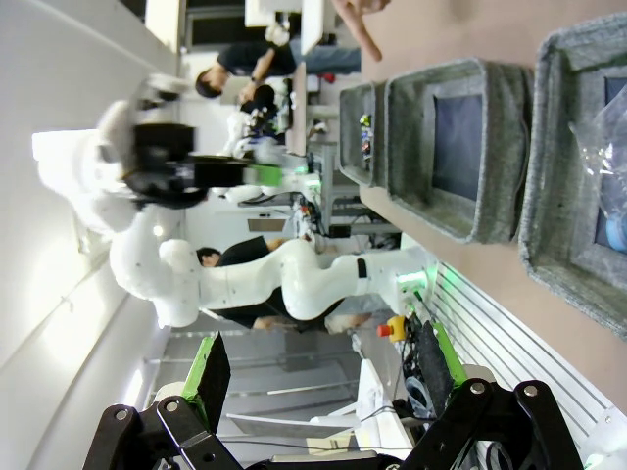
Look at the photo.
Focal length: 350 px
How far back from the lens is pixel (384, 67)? The depth is 31.3 inches.
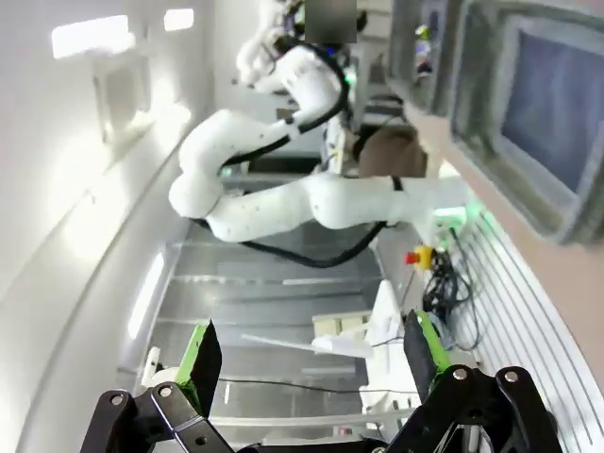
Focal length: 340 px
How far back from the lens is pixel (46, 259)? The depth is 64.9 inches.
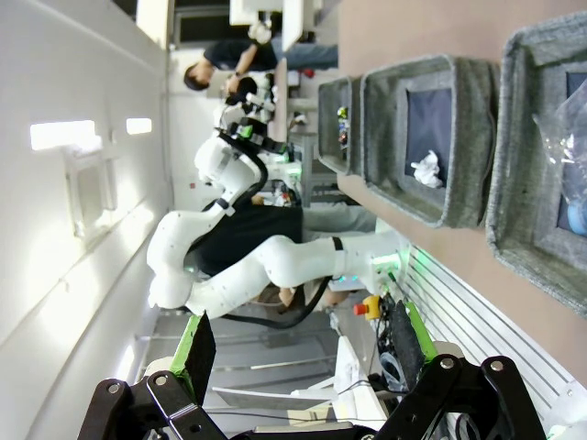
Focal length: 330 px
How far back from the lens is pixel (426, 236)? The depth is 22.0 inches.
